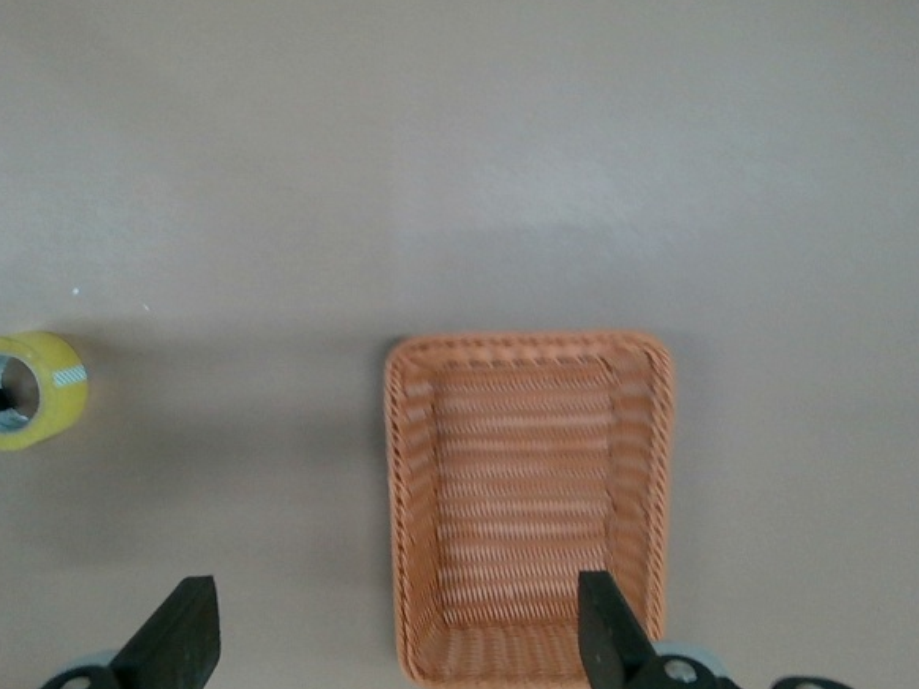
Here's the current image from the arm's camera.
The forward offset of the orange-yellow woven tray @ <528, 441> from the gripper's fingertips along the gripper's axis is 41.9 cm.
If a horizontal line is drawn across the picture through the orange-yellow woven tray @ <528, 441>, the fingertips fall below it.
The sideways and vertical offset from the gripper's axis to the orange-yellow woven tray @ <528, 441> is 10.0 cm to the right and 6.7 cm down.
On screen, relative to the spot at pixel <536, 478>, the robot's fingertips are lower.
